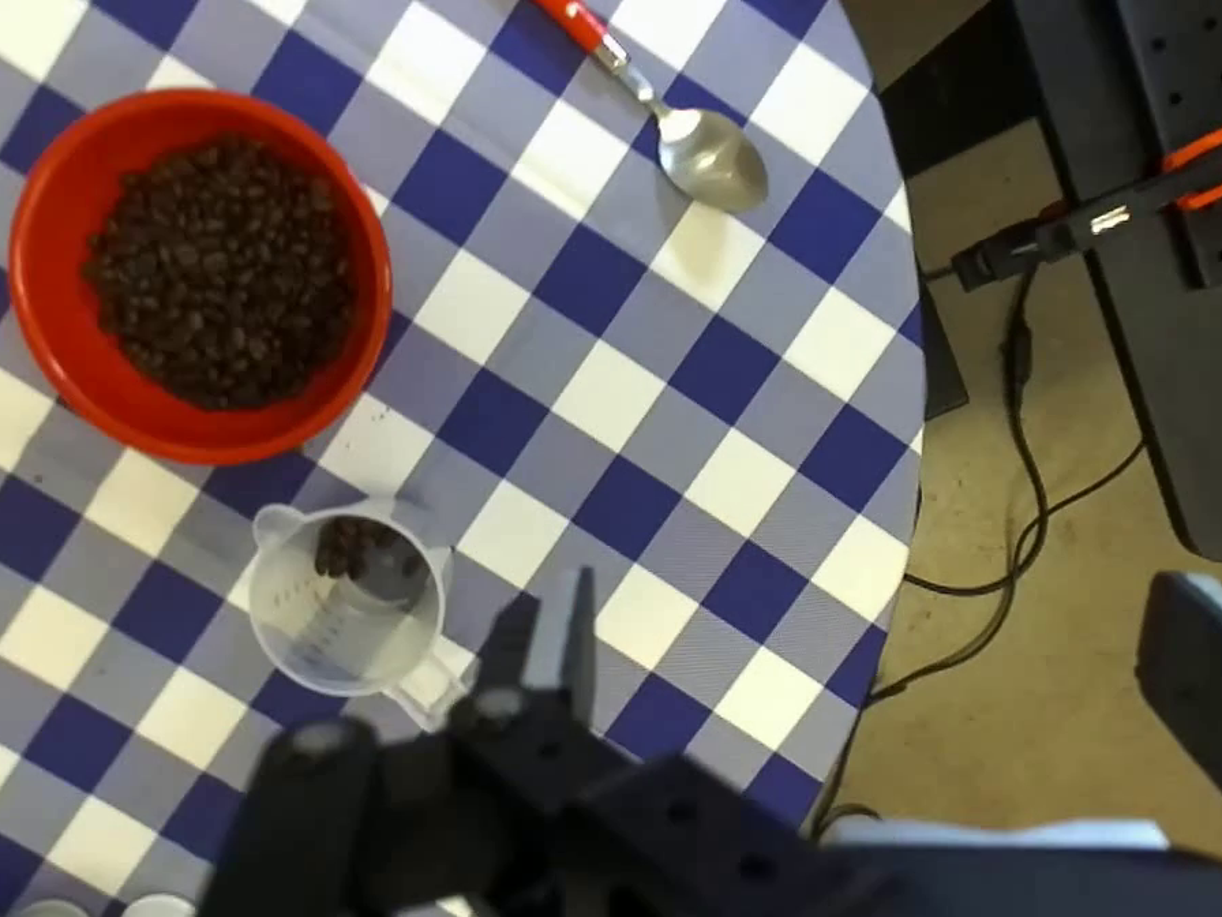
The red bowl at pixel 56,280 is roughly 15.8 cm across.
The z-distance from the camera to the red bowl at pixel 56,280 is 44.5 cm.
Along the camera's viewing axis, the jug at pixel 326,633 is 49.7 cm out.
